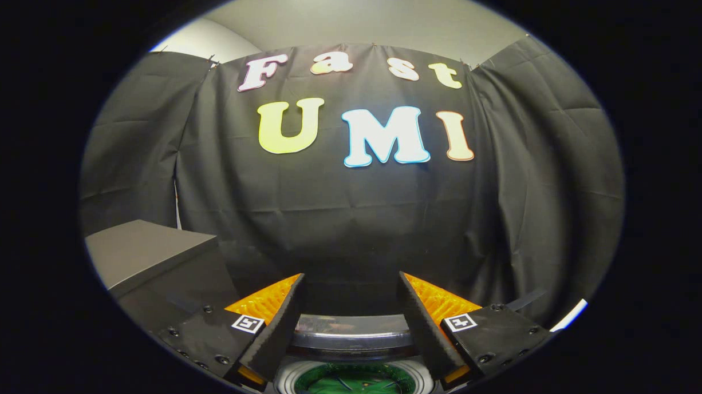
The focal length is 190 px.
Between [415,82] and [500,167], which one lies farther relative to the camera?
[415,82]

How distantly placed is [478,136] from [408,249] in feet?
2.446

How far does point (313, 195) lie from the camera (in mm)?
760

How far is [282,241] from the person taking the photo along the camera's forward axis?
75.4cm

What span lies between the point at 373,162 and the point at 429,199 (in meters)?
0.298

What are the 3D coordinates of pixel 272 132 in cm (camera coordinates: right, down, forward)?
(-36.4, -34.8, 77.3)

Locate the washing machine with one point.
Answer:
[355,385]

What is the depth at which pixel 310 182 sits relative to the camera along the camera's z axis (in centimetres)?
76.4

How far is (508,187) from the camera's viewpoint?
0.598m

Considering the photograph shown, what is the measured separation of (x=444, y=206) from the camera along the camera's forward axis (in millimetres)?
747

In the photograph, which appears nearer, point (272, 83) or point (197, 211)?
point (197, 211)

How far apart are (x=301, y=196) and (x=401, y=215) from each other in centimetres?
42.2

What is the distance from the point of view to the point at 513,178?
587mm

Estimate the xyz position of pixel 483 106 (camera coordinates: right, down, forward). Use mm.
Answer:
(753, -615, 748)

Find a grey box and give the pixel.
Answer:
[149, 256]

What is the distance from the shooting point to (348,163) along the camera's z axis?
757 mm

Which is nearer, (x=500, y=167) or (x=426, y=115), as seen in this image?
(x=500, y=167)

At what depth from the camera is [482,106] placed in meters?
0.750

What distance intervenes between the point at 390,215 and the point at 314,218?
0.308 metres
